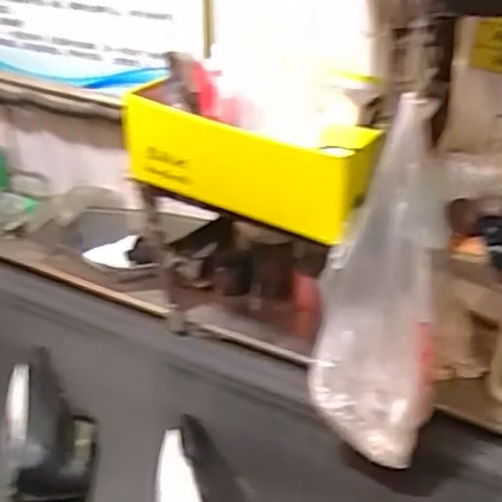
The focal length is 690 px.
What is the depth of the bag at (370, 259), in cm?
82.3
